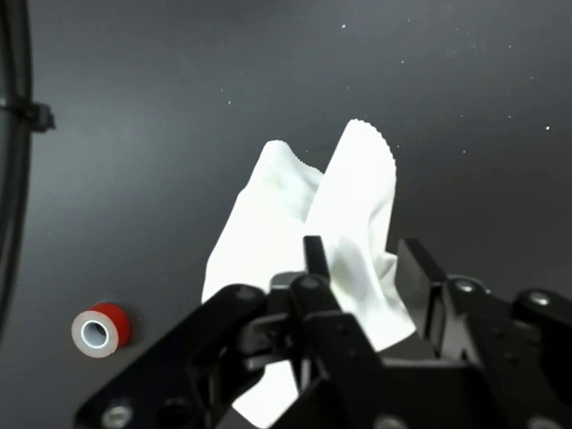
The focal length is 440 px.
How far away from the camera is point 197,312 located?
4.38 inches

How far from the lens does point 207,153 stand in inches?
16.58

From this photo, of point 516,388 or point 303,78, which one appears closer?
point 516,388

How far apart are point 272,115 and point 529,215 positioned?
0.247 m

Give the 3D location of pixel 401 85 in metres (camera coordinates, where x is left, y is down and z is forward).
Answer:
(-0.101, -0.113, 0.384)

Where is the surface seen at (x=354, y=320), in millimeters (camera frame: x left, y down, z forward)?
(-16, 25, 102)

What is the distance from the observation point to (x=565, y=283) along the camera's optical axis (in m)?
0.396

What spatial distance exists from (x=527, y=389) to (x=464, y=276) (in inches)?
13.84

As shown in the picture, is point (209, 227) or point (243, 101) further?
point (209, 227)

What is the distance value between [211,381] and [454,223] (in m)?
0.346

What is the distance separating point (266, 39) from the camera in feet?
1.293

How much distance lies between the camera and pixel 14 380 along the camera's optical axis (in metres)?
0.506

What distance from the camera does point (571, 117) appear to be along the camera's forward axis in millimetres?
370

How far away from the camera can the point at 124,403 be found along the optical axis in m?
0.081

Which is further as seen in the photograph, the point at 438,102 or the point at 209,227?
the point at 209,227

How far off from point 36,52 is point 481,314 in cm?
47.3

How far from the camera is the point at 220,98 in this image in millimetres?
410

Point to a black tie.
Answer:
[22,109]
